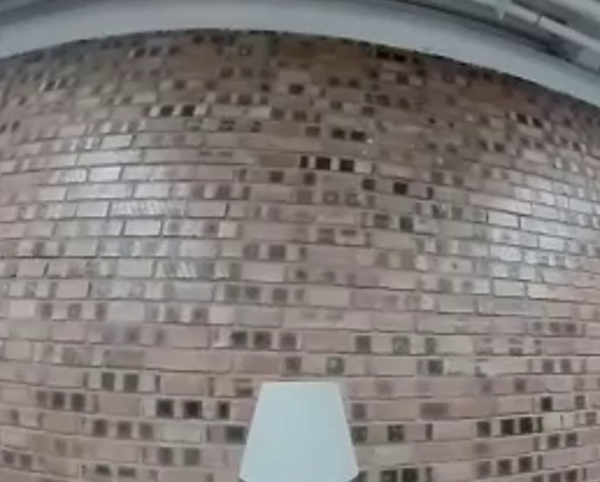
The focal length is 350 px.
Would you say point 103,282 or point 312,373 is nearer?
point 312,373

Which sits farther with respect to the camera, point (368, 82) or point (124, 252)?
point (368, 82)

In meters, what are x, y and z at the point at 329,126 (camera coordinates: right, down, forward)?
(0.085, -0.377, 1.186)

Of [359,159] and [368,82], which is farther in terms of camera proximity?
[368,82]

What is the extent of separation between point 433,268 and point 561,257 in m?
0.493

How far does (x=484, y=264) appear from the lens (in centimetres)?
97.8

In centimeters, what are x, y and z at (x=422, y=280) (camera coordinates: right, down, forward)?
(34.5, 10.7, 96.3)

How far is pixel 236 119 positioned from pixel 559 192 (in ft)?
3.820

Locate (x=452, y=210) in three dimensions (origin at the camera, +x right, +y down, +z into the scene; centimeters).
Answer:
(47.1, -11.1, 105.4)

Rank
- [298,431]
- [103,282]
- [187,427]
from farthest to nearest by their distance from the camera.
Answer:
[103,282] → [187,427] → [298,431]

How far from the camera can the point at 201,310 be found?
96.0 cm

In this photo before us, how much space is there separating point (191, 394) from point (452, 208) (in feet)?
3.063

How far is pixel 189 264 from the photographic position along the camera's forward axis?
3.328ft

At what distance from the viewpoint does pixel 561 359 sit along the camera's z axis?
33.10 inches

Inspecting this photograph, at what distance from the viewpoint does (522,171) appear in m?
1.119

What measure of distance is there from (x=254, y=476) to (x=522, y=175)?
1239 mm

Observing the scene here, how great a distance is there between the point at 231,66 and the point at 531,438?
161.0cm

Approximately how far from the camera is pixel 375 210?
1.056m

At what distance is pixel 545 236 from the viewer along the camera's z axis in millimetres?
1013

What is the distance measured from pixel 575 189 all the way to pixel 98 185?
165.9 centimetres

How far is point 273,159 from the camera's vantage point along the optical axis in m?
1.138

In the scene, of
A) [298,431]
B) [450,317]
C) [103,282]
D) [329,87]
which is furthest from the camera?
[329,87]

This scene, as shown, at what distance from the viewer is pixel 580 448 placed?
71.8 cm
